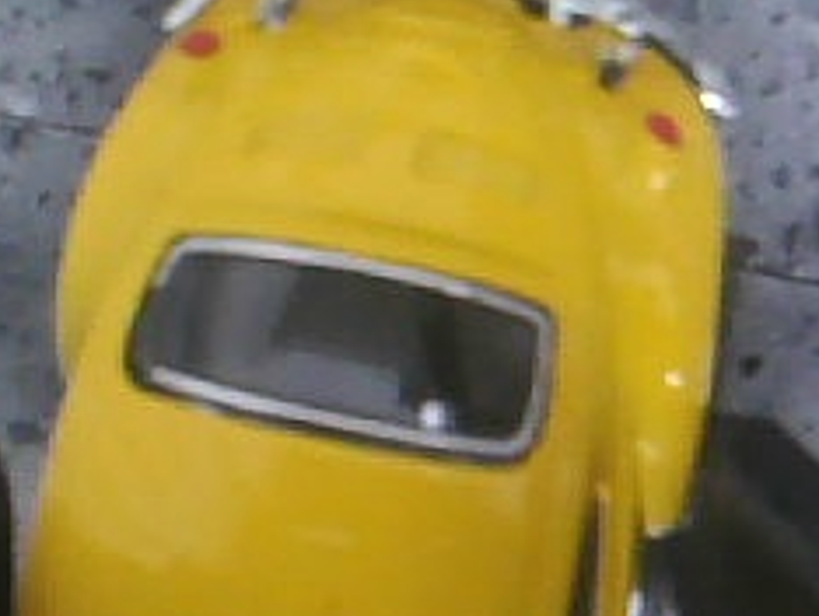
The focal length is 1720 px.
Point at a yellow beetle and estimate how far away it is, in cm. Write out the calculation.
Position in the image: (386, 306)
Edge pixels: (47, 479), (637, 558)
Size in pixels = sqrt((637 - 47)^2 + (558 - 479)^2) = 595 px
Physical size ≈ 3.4 cm
Depth = focal length * physical size / size in pixels = 1720 * 3.4 / 595 = 9.8 cm
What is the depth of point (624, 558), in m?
0.10
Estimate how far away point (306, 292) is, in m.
0.10
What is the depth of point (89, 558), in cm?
9.4
